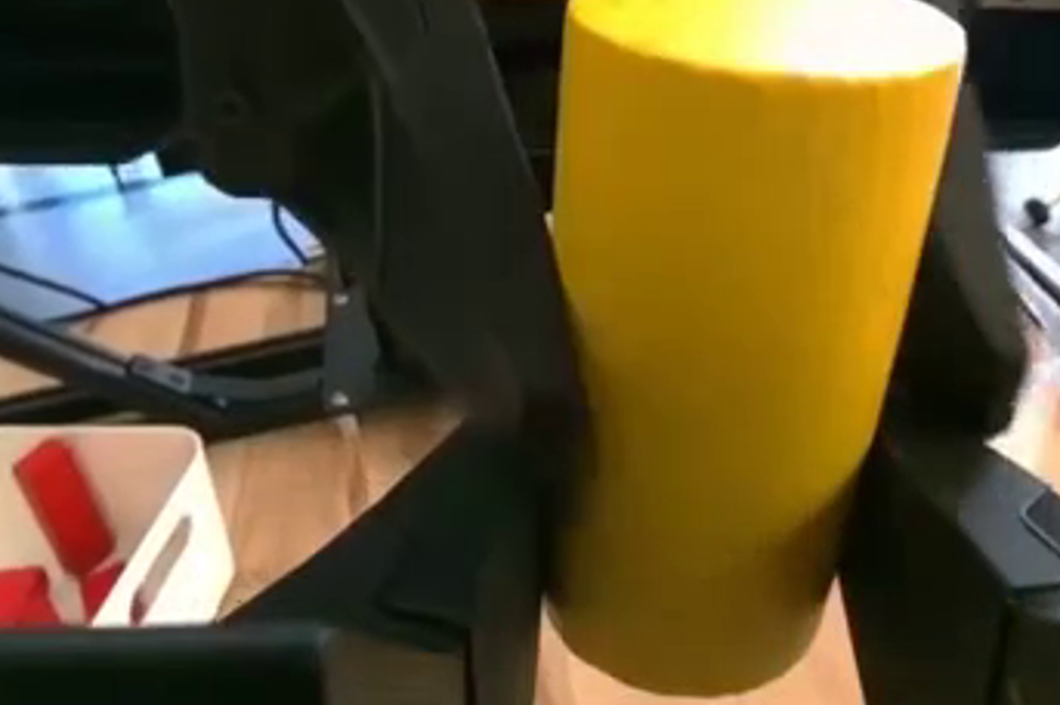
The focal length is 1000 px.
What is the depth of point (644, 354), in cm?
7.8
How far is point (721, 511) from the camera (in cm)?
8.3
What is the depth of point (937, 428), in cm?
8.9
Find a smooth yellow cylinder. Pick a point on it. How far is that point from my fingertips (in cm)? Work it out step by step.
Where the fingertips would meet: pixel (681, 415), depth ~ 10.9 cm
Smooth yellow cylinder: pixel (758, 78), depth ~ 6.5 cm
Forward = object depth - fingertip depth = 6.5 - 10.9 = -4.4 cm
Right of the fingertips ~ 0.1 cm
Down from the fingertips ~ -2.9 cm
Straight-line distance = sqrt(forward**2 + right**2 + down**2) = sqrt((-4.4)**2 + 0.1**2 + (-2.9)**2) = 5.3 cm
